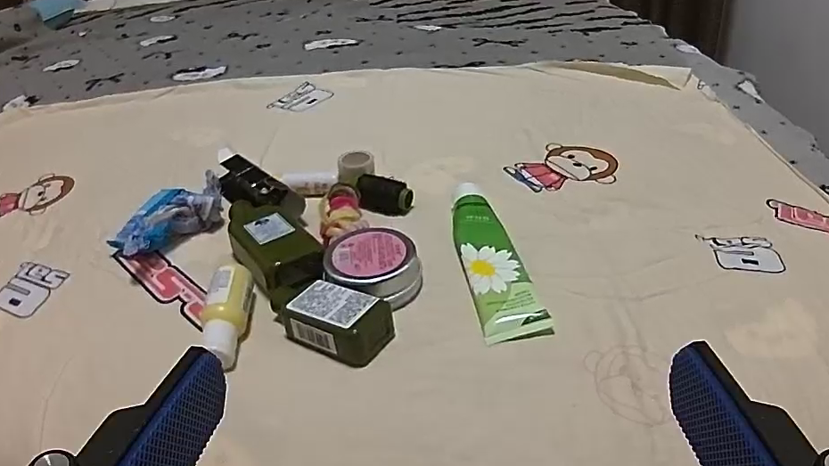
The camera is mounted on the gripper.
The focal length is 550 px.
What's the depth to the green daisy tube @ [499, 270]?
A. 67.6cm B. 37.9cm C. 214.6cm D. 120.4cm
B.
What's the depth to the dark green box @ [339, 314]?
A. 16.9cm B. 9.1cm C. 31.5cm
C.
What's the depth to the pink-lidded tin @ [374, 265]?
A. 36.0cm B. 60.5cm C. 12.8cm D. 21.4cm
A.
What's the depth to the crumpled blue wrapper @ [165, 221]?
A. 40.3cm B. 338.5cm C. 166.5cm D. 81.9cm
A.
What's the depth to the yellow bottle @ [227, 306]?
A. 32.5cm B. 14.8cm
A.
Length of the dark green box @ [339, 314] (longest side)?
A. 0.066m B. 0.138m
A.
